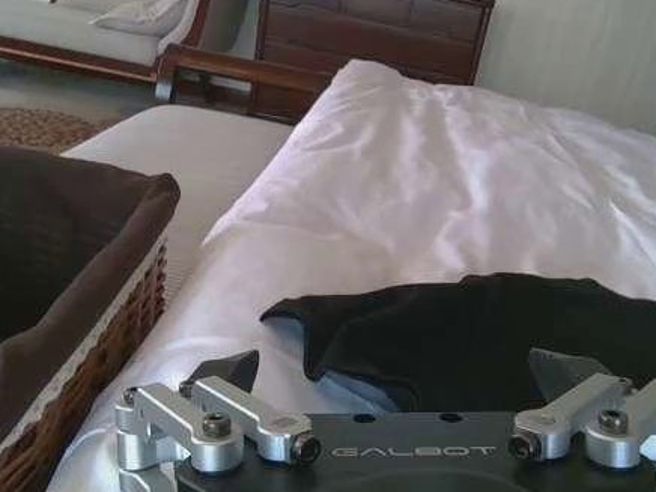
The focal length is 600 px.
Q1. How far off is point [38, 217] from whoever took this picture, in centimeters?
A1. 52.1cm

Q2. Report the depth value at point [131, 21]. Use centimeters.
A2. 279.0cm

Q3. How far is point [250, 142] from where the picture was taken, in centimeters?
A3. 139.3cm

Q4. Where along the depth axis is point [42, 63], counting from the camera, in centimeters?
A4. 294.9cm

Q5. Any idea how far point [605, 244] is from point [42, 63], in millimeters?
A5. 2985mm

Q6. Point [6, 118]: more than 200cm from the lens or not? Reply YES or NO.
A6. YES

